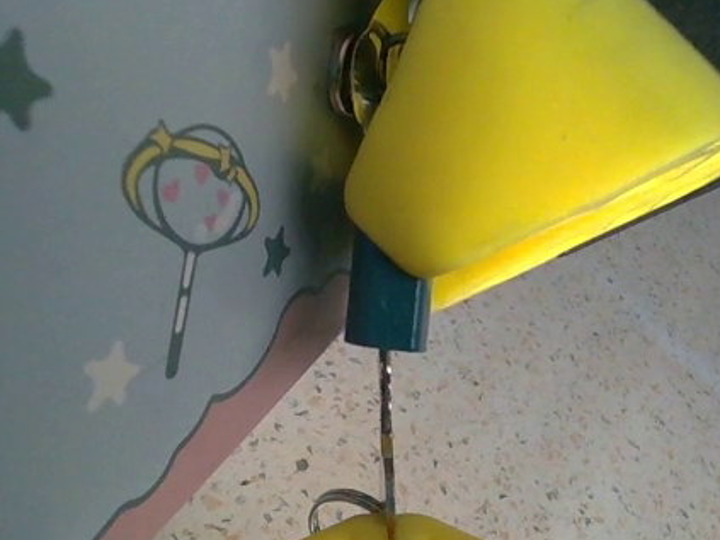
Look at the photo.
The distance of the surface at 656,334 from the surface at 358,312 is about 268 millimetres.
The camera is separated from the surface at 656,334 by 308 millimetres.
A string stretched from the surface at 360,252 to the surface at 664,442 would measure 226 millimetres.
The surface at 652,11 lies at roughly 65 millimetres from the camera.
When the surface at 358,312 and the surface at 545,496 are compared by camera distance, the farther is the surface at 545,496.
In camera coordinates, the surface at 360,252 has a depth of 82 millimetres.
